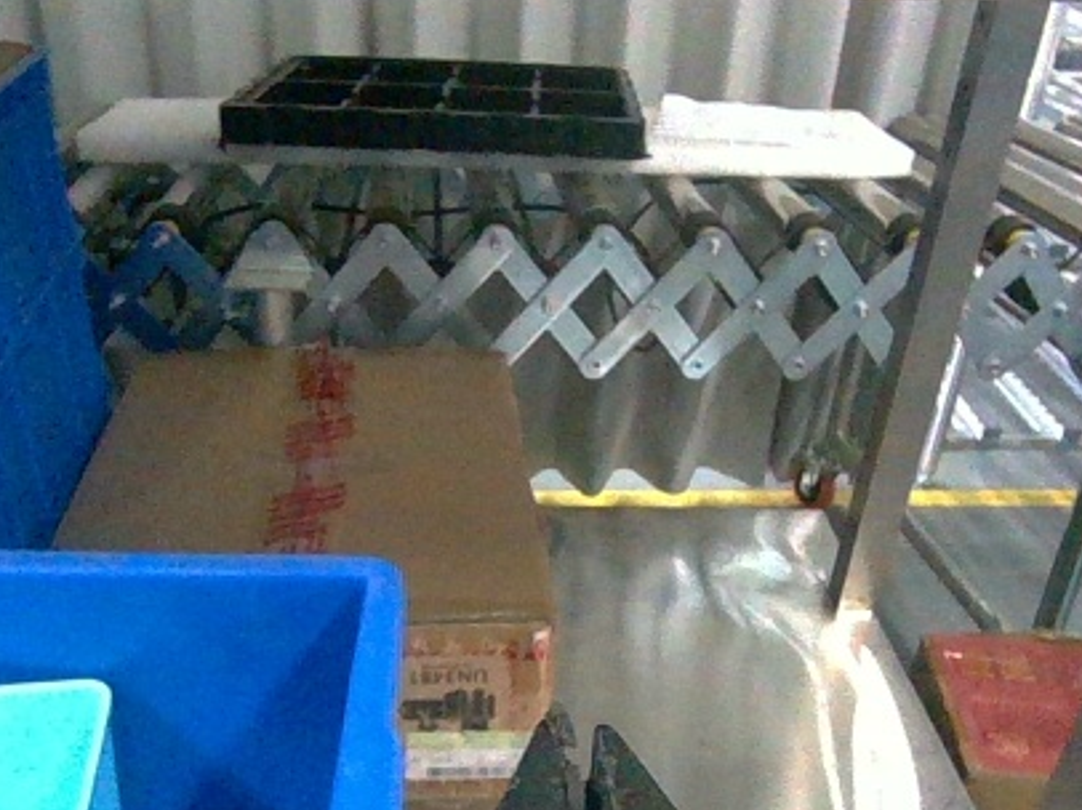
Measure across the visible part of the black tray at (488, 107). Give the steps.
Actual size ≈ 47.4 cm
Edge pixels: (236, 98), (638, 113)
Size in the image = √((638 − 236)² + (113 − 98)²) = 402 px
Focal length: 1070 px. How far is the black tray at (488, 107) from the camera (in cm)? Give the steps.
Distance = focal length × actual size ÷ size in the image = 1070 × 47.4 ÷ 402 = 126.2 cm
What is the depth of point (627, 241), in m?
1.14
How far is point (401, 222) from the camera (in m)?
1.14
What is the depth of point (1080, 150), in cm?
144.9
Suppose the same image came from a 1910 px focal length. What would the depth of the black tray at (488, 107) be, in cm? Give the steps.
Distance = focal length × actual size ÷ size in the image = 1910 × 47.4 ÷ 402 = 225.2 cm
